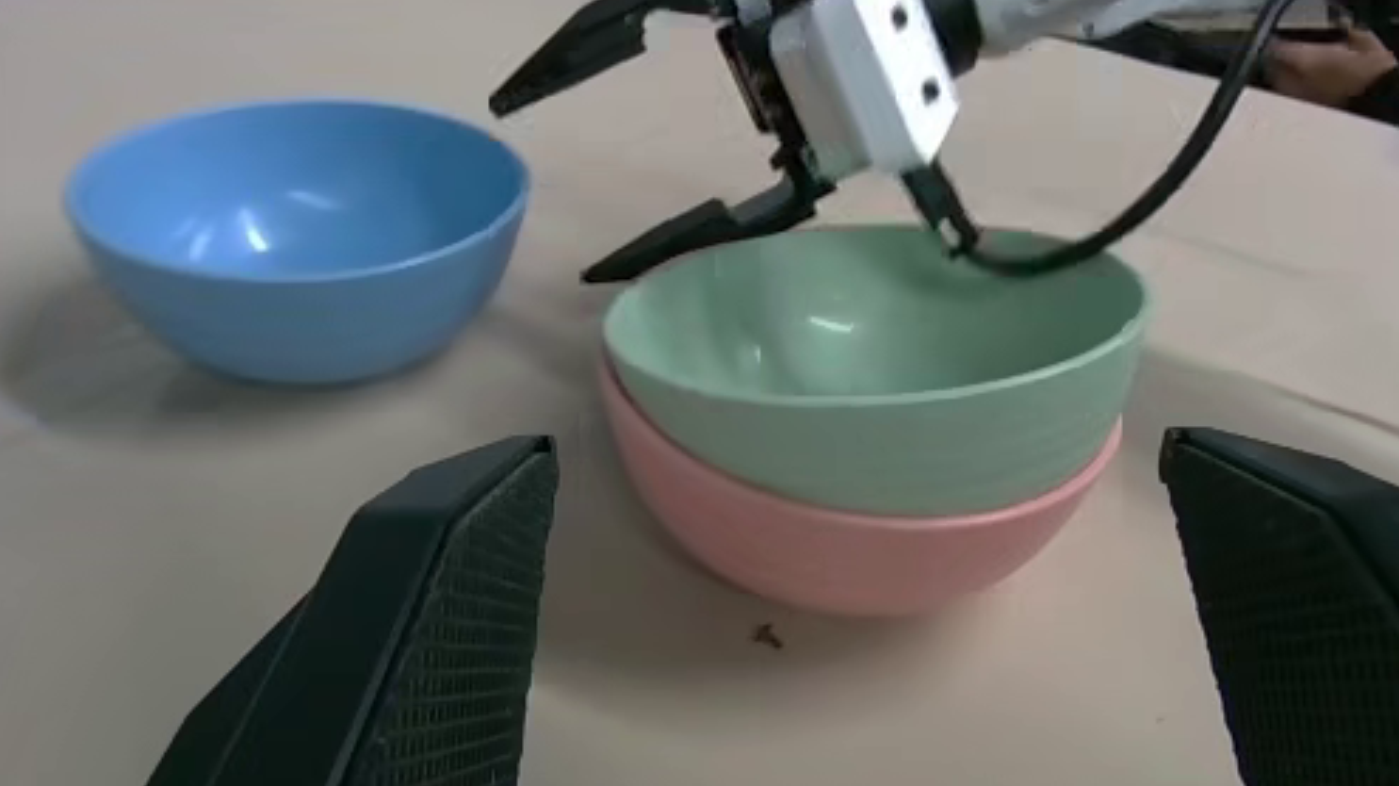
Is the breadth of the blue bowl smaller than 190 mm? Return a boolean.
true
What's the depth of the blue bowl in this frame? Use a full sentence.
The photo places the blue bowl at a depth of 399 mm.
